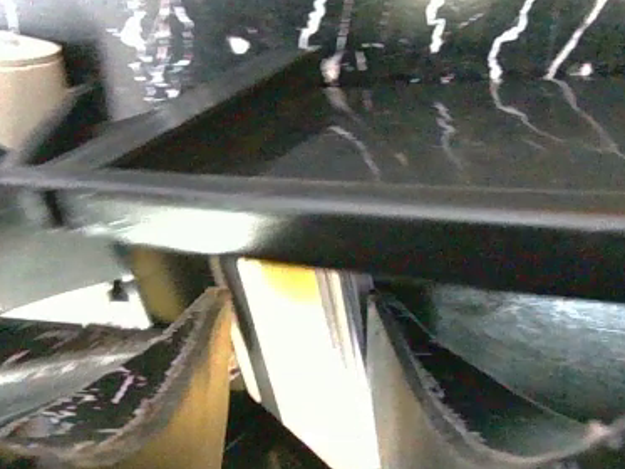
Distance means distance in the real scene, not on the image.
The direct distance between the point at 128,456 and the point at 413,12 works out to 111 mm.
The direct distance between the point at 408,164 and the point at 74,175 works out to 54 mm.
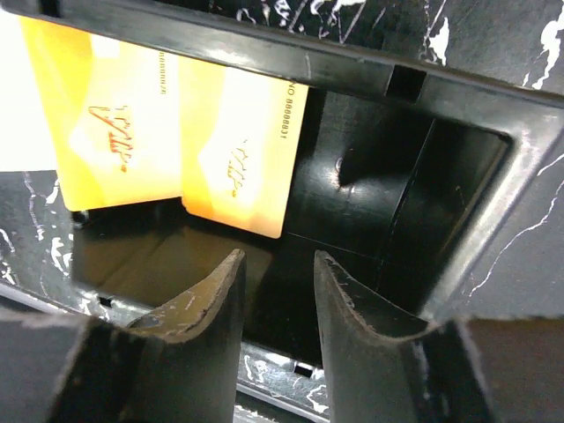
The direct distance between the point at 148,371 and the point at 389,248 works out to 151 mm.
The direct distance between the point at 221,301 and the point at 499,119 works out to 79 mm.
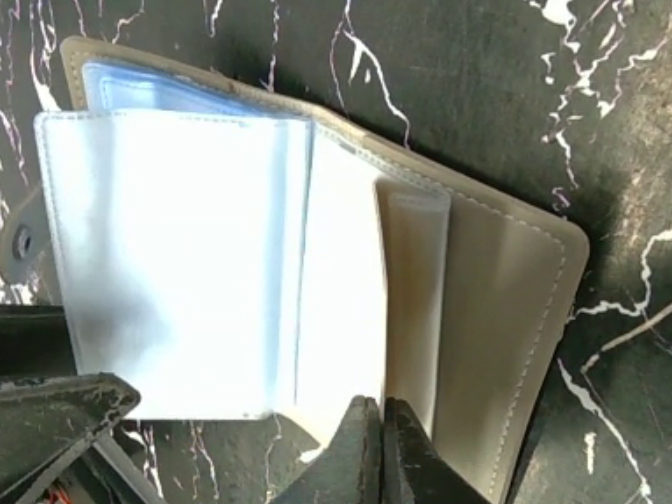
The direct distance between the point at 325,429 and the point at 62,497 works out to 323 mm.
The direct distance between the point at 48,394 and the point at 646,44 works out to 153 mm.
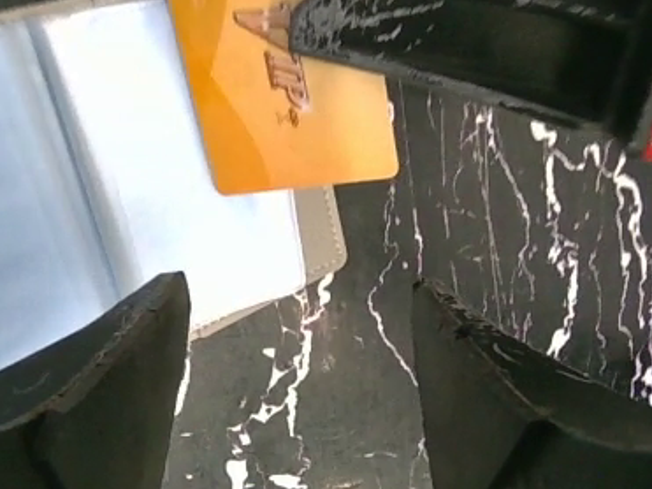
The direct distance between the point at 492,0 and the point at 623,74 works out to 33 mm.
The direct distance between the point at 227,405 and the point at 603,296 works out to 196 mm.
